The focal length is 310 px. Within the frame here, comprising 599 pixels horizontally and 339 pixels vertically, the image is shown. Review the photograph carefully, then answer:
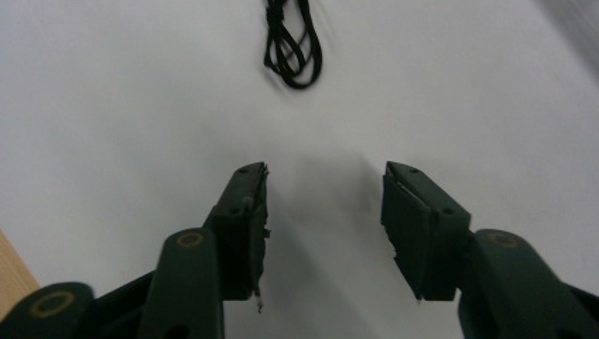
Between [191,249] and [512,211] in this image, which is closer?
[191,249]

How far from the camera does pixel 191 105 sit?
0.129 m

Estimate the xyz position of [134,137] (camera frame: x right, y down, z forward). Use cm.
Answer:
(-7.0, -1.3, 13.1)

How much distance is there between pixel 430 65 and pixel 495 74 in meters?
0.025

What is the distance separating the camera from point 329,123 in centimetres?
12.5

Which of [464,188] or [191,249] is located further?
[464,188]

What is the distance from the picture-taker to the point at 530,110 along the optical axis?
4.65 inches

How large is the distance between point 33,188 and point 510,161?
202mm

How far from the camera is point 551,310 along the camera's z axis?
0.161 ft

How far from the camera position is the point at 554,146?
0.387 feet

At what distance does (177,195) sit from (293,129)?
0.057 metres

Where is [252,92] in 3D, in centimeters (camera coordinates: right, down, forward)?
(-1.9, -3.2, 12.7)

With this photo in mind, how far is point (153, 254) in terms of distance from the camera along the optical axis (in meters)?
0.132

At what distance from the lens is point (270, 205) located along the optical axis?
0.128 m

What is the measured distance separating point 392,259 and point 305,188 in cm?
4.5

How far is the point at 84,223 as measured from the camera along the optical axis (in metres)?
0.134

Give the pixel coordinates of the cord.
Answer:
(293, 47)
